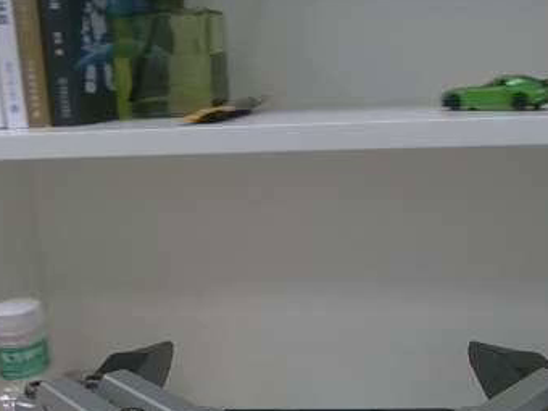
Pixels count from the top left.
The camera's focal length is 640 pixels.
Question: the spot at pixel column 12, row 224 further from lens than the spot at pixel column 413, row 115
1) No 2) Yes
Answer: 2) Yes

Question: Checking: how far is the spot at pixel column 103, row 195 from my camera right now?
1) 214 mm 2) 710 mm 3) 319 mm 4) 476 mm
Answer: 2) 710 mm

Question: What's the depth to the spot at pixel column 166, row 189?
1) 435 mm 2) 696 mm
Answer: 2) 696 mm

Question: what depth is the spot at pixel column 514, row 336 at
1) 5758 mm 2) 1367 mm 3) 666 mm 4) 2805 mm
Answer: 3) 666 mm

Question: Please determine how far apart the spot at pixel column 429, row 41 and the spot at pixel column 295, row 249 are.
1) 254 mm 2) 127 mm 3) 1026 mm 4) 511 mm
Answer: 1) 254 mm

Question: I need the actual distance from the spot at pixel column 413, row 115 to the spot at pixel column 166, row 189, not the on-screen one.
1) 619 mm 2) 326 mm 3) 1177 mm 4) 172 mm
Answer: 2) 326 mm

